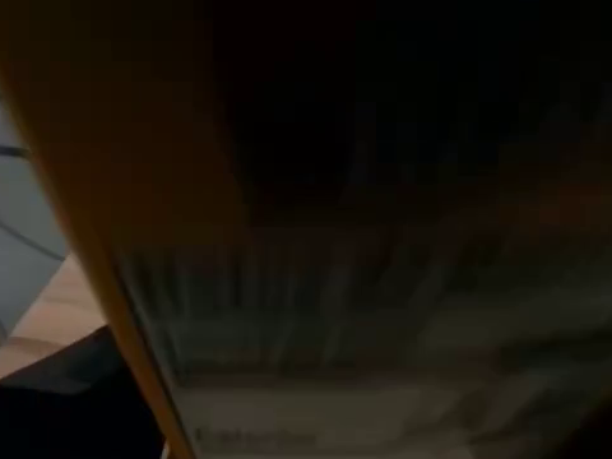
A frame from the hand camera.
Does the gap between the lens and the spot at pixel [263, 212] exceed 0.032 m?
yes
Does the gap between the lens and the spot at pixel [43, 325] exceed 0.2 m?
yes
Does the gap between the lens and the spot at pixel [180, 375] exceed 0.14 m?
no
Does the gap between the lens and the spot at pixel [589, 381] exceed 0.1 m?
no
Does the gap between the lens and the spot at pixel [376, 408] exceed 0.04 m?
yes
Does the gap between the lens and the spot at pixel [404, 420] exceed 0.044 m?
yes
